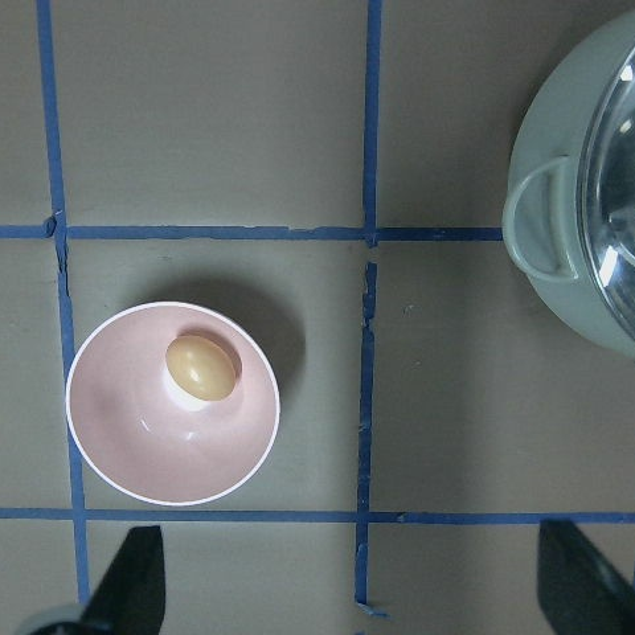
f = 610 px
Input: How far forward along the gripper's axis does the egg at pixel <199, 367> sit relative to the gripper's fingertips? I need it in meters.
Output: Still 0.293 meters.
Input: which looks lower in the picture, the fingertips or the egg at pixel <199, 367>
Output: In the picture, the fingertips appear lower than the egg at pixel <199, 367>.
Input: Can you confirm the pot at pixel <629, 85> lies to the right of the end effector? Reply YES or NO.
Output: YES
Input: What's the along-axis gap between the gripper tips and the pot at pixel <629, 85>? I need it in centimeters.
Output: 18.4 centimeters forward.
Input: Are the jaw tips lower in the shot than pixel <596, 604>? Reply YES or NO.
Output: NO.
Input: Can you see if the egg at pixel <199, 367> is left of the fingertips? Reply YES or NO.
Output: YES
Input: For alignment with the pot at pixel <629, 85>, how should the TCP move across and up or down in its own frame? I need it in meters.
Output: It's 0.161 meters right and 0.162 meters up.
